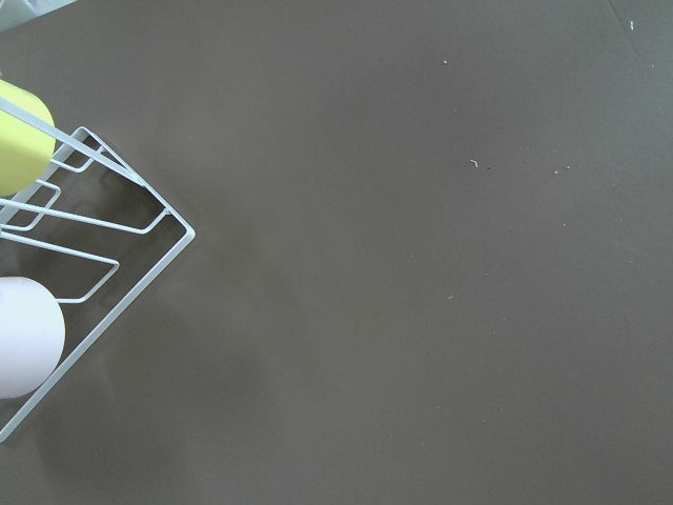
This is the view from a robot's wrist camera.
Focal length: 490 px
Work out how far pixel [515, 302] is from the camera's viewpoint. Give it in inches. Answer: That's 14.5 inches.
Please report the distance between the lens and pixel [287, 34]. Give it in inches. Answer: About 16.3 inches.
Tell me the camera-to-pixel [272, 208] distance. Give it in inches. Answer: The camera is 15.6 inches from pixel [272, 208].
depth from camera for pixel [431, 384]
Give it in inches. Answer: Approximately 14.5 inches.
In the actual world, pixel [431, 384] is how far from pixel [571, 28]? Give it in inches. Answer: It's about 11.9 inches.
